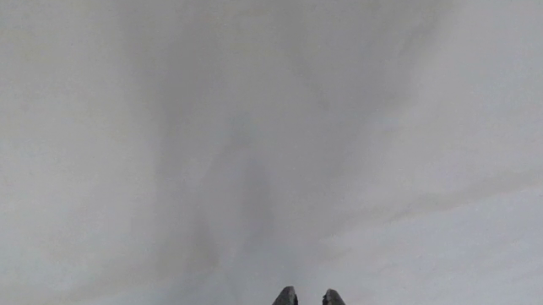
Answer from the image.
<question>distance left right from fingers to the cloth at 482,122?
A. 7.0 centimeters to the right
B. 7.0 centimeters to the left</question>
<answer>A. 7.0 centimeters to the right</answer>
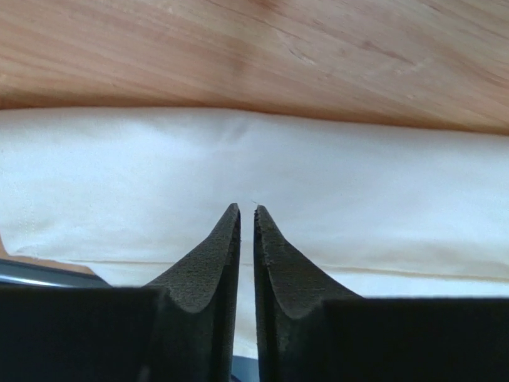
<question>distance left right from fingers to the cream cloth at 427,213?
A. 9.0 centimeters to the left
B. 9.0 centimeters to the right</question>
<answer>B. 9.0 centimeters to the right</answer>
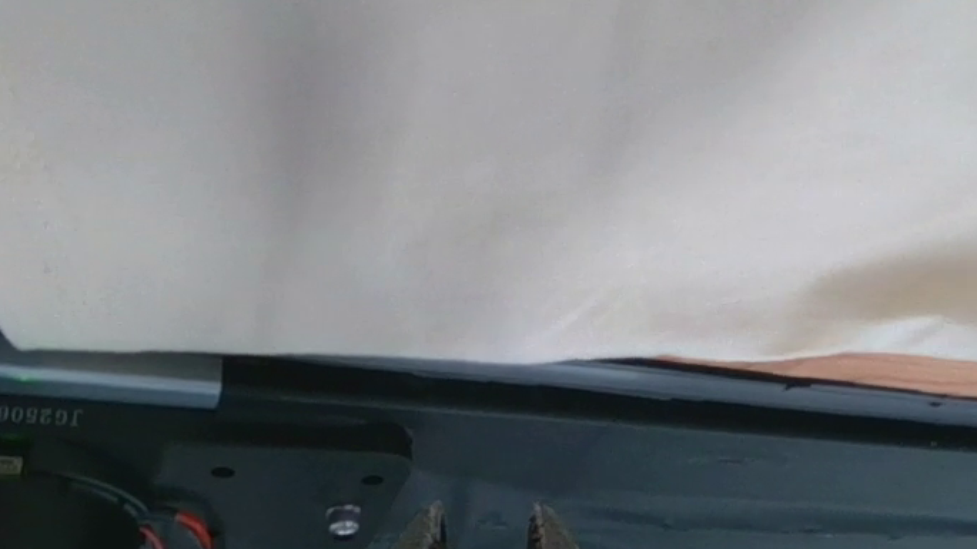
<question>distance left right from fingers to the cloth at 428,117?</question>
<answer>1.0 centimeters to the left</answer>
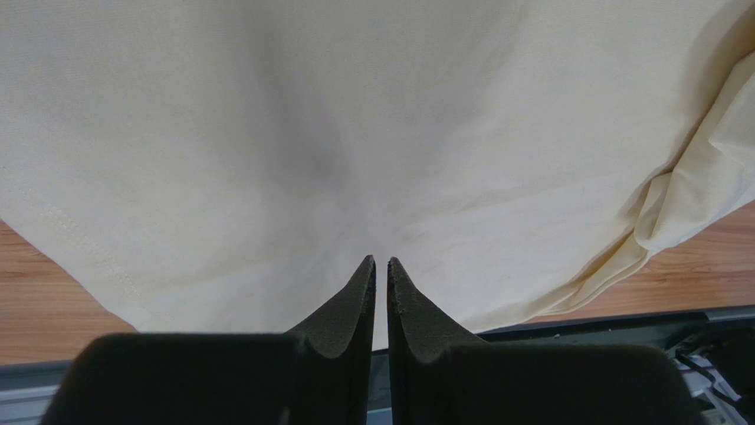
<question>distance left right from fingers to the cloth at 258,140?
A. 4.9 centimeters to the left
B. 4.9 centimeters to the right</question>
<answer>A. 4.9 centimeters to the left</answer>
